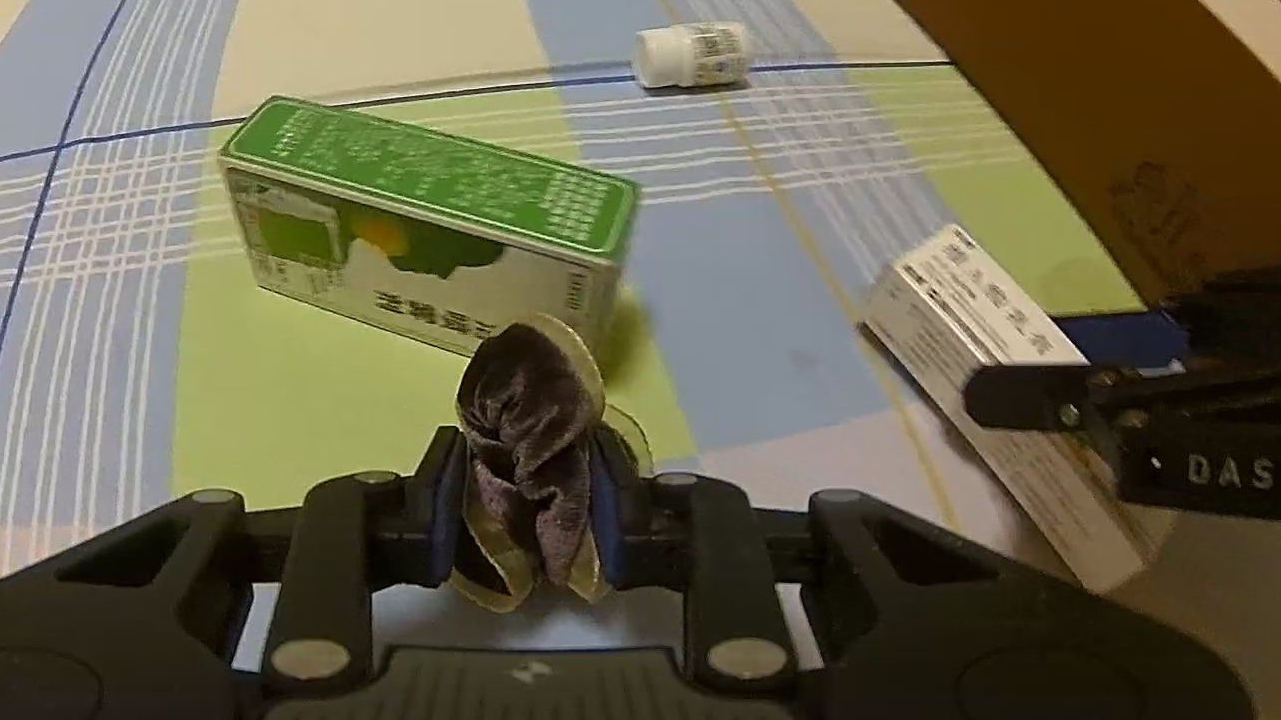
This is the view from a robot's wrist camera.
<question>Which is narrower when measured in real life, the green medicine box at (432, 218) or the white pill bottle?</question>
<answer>The white pill bottle.</answer>
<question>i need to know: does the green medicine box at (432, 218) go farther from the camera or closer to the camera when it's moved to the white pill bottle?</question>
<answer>Farther.</answer>
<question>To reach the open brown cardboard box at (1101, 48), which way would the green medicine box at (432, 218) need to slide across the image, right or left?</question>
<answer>Right.</answer>
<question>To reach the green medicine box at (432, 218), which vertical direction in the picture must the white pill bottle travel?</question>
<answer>Down.</answer>
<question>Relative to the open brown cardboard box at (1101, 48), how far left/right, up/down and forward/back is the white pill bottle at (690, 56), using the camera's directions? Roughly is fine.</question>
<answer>18 cm to the left / 1 cm down / 6 cm forward.</answer>
